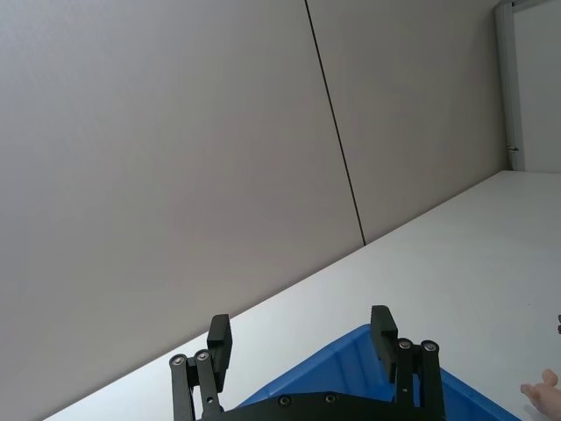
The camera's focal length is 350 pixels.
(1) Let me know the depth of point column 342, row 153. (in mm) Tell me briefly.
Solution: Point column 342, row 153 sits 615 mm from the camera.
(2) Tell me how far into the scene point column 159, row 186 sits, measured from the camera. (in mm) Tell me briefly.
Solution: In this image, the depth of point column 159, row 186 is roughly 487 mm.
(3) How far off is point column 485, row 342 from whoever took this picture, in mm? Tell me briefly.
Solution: The distance between the lens and point column 485, row 342 is 376 mm.
